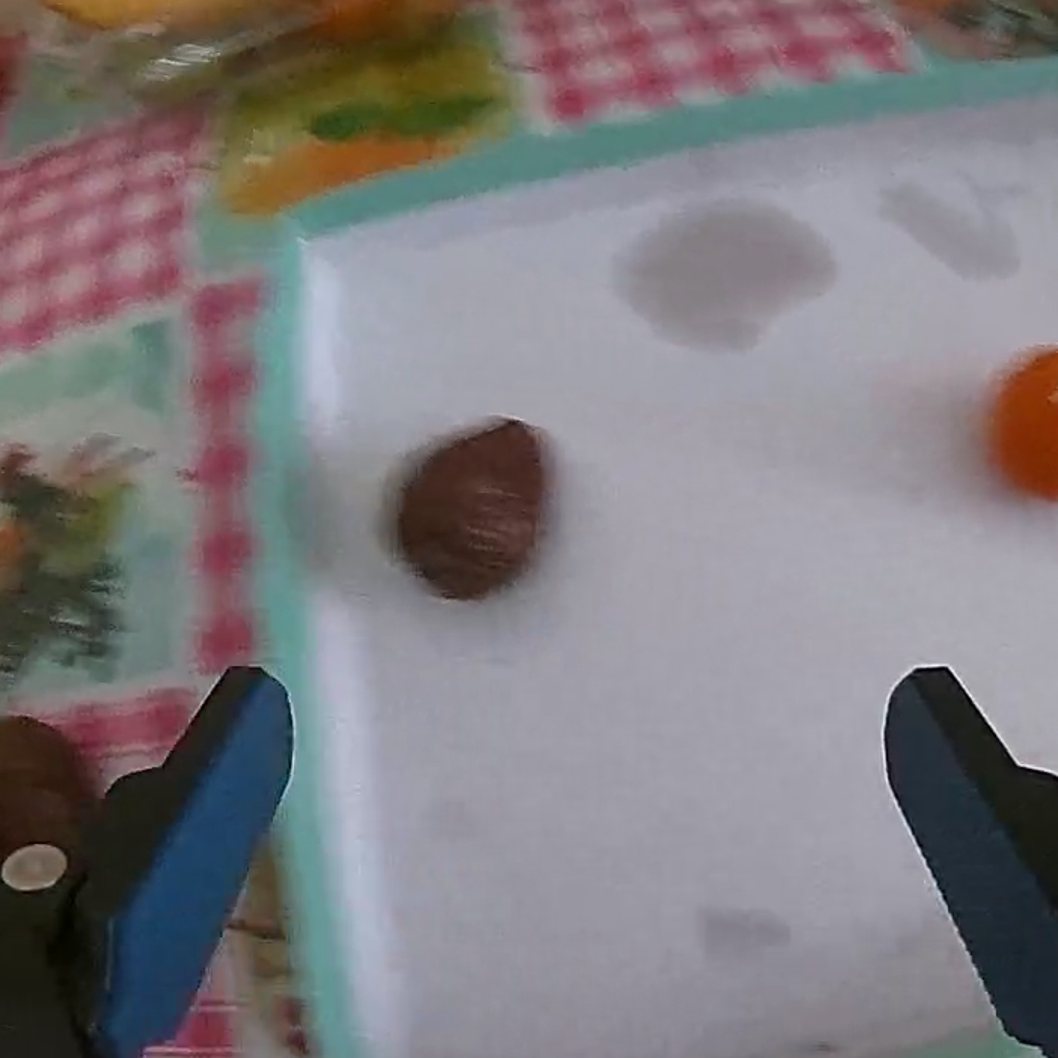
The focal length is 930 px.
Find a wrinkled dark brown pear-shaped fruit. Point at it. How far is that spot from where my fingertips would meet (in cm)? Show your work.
Where the fingertips would meet: pixel (589, 691), depth ~ 12.9 cm
Wrinkled dark brown pear-shaped fruit: pixel (473, 498), depth ~ 19.1 cm
Forward = object depth - fingertip depth = 19.1 - 12.9 = 6.2 cm
Right of the fingertips ~ -2.3 cm
Down from the fingertips ~ -2.4 cm
Total distance = sqrt(forward**2 + right**2 + down**2) = sqrt(6.2**2 + (-2.3)**2 + (-2.4)**2) = 7.0 cm
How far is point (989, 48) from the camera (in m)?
0.273
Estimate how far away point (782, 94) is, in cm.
23.2
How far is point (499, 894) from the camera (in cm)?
17.9
